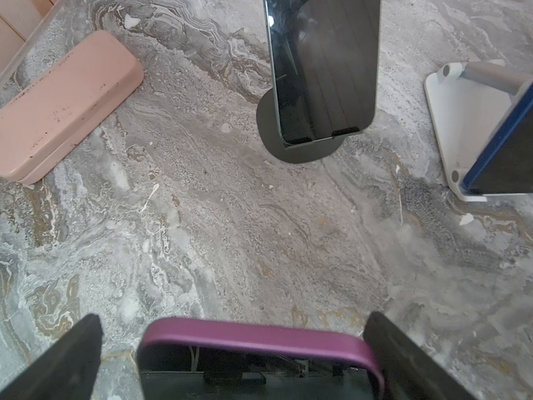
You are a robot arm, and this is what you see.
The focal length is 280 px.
the purple-cased phone near (258, 382) horizontal offset from tool tip - 0.3 inches to the right
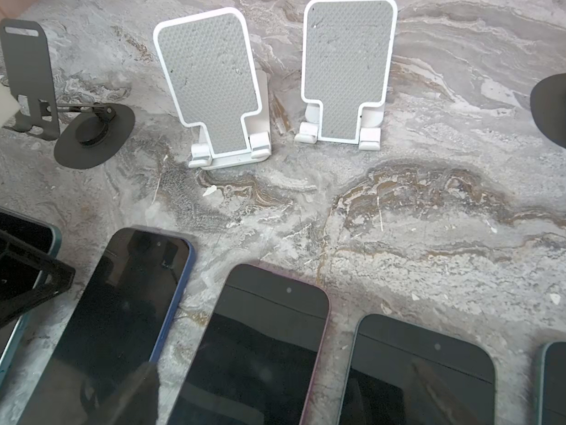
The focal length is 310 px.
the dark phone stand near (28, 71) horizontal offset from tool tip - 7.8 inches to the left
